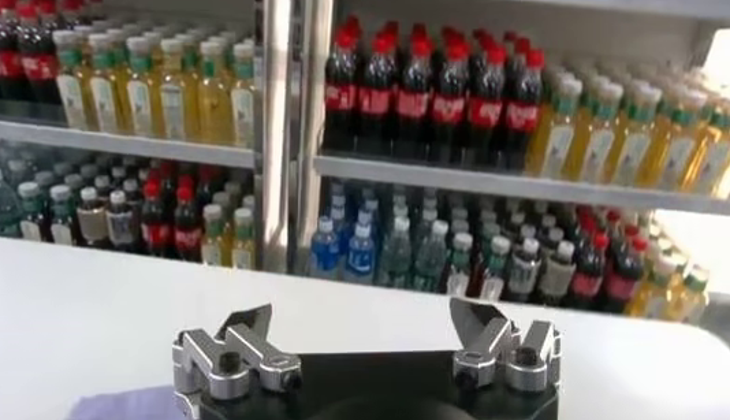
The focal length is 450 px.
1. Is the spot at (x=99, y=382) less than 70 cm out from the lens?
yes
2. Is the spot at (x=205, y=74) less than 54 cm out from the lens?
no
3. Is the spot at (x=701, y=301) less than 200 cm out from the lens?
yes
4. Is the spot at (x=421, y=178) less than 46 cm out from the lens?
no
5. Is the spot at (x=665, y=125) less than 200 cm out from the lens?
yes
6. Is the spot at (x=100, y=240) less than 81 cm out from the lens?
no
